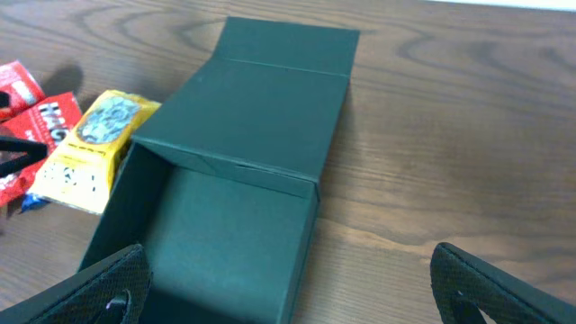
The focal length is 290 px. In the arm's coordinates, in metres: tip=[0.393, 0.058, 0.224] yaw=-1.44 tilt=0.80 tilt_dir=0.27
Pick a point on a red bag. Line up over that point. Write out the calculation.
Red bag: at (42, 125)
Spot straight below the gripper: (317, 271)
Gap right in the image ≈ -0.343 m
Gap up in the image ≈ 0.170 m
Image right, in the arm's axes = (cos(yaw), sin(yaw)) = (cos(-1.44), sin(-1.44)) = (0.130, -0.991)
Image up, in the arm's axes = (-sin(yaw), cos(yaw)) = (0.991, 0.130)
Move = gap right × image right + gap up × image up = -0.343 × (0.130, -0.991) + 0.170 × (0.991, 0.130) = (0.124, 0.362) m
Target = tip + move = (0.393, 0.058) + (0.124, 0.362) = (0.517, 0.420) m
Length of the move = √(0.124² + 0.362²) = 0.383 m
Lined up already (within 0.02 m)? 0.383 ≥ 0.02, so no
